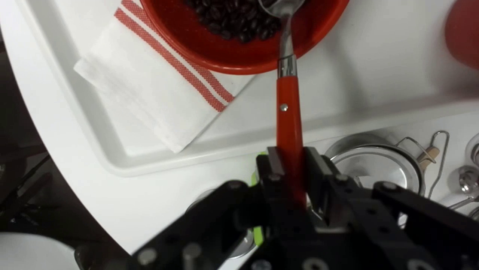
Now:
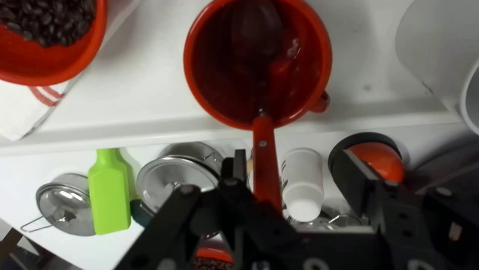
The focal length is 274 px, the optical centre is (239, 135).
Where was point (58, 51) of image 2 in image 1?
[260, 44]
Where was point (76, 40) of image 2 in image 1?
[275, 32]
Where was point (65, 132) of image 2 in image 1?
[227, 139]
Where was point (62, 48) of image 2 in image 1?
[262, 41]
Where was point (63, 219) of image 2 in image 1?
hidden
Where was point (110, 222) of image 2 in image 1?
hidden
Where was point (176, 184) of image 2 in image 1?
[360, 179]
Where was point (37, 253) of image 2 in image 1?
out of view
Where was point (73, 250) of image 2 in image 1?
out of view
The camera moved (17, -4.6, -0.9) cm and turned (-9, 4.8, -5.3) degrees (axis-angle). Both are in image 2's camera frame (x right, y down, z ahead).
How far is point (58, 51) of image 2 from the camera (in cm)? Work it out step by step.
In image 1: (260, 44)
Lens distortion: small
With the camera's turn undone = (260, 44) rotated by (9, -4.8, 5.3) degrees = (249, -5)
Parallax in x = 249 - 58 = 191 px
Pixels from centre = 249 - 239 = 10 px
Depth = (focal length * move right - pixels from centre * move ahead) / parallax = (274 * 17 - 10 * (-0.9)) / 191 = (4658 - (-9)) / 191 = 4667 / 191 = 24.4 cm
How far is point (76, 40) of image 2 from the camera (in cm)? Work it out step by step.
In image 1: (275, 32)
Lens distortion: small
With the camera's turn undone = (275, 32) rotated by (9, -4.8, 5.3) degrees = (266, -16)
Parallax in x = 266 - 76 = 190 px
Pixels from centre = 266 - 239 = 27 px
Depth = (focal length * move right - pixels from centre * move ahead) / parallax = (274 * 17 - 27 * (-0.9)) / 190 = (4658 - (-24.3)) / 190 = 4682.3 / 190 = 24.6 cm
